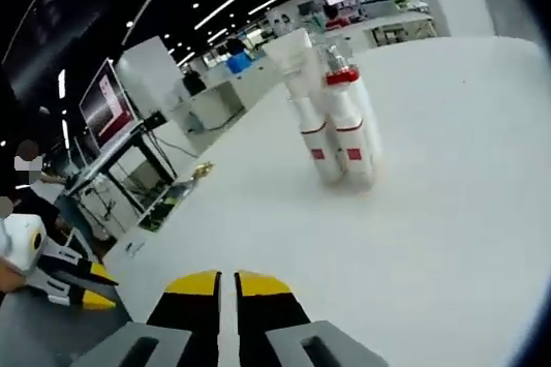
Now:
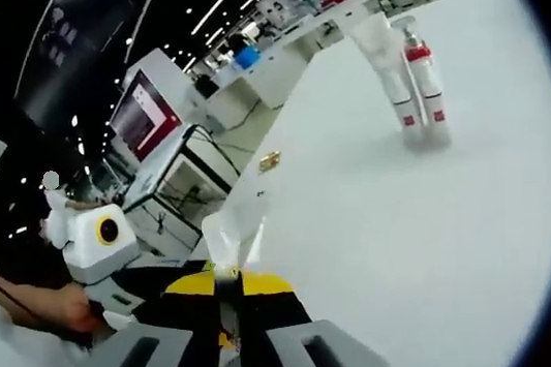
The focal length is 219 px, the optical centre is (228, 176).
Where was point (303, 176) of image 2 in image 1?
[219, 190]
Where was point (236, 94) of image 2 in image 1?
[221, 97]
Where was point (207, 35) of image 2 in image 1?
[210, 33]
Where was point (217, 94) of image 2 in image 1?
[203, 93]
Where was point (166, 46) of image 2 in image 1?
[167, 35]
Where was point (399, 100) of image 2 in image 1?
[308, 129]
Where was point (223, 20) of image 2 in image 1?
[229, 21]
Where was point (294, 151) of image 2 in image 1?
[224, 164]
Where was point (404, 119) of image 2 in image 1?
[313, 151]
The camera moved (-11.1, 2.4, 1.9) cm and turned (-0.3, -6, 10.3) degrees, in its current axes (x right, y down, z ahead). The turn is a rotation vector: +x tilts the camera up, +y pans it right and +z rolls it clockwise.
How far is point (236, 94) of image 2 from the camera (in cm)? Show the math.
Same point in image 1: (221, 97)
Lens distortion: small
Without the rotation = (221, 97) rotated by (0.3, 6, -10.3) degrees = (230, 96)
Disparity in x = 230 - 236 = -6 px, too small to triangulate
Depth ≈ 367.0 cm
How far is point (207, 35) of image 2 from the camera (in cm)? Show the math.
Same point in image 1: (210, 33)
Lens distortion: too large to triangulate
Depth ≈ 488.8 cm
